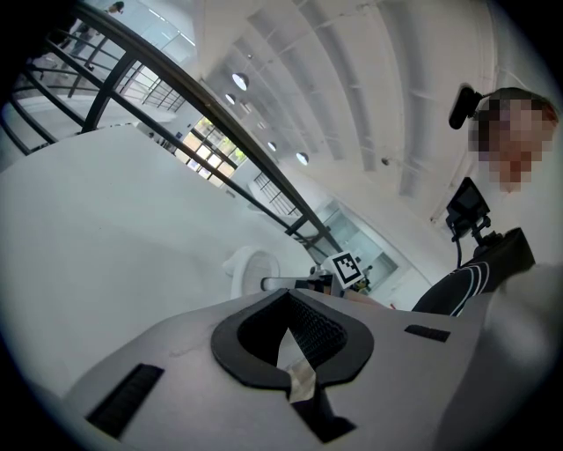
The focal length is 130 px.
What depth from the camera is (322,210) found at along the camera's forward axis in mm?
6099

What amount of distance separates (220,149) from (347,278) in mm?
8824

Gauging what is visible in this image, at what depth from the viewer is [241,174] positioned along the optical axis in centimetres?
744.0

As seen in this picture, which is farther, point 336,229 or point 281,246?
point 336,229

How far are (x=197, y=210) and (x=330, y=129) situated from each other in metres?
5.533

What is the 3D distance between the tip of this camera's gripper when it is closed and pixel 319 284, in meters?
0.164

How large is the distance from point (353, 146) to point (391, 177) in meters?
1.712

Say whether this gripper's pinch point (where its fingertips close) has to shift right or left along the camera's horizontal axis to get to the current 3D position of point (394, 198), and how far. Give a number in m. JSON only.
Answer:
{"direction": "right", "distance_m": 3.652}

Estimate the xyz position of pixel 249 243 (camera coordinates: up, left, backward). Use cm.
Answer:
(-6.2, 12.0, -44.2)

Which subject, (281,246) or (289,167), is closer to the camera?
(281,246)

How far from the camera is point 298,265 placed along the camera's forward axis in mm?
705

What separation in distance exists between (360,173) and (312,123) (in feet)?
9.025

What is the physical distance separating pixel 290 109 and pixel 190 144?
17.825 ft

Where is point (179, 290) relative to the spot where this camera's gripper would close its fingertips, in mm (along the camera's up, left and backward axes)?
(-42, 163, -44)

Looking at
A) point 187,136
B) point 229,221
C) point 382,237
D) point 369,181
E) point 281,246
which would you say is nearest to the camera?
point 229,221

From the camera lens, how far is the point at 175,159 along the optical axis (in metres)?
0.380

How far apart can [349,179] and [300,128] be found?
10.546ft

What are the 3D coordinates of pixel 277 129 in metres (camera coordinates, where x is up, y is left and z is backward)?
(5.287, 0.401, -6.438)

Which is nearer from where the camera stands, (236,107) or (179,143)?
(179,143)

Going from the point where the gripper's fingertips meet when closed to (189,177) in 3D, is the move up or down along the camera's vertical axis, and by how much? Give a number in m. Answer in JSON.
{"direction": "up", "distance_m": 0.224}

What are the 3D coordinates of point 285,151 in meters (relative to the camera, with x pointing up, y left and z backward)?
(4.513, -0.041, -7.561)

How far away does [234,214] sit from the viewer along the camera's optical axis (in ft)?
1.673

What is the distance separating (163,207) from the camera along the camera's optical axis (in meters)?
0.225

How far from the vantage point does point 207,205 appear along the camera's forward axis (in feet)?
1.251

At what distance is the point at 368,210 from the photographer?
160.47 inches

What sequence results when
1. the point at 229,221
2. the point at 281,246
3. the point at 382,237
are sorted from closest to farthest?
the point at 229,221, the point at 281,246, the point at 382,237

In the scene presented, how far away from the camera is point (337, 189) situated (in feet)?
16.631
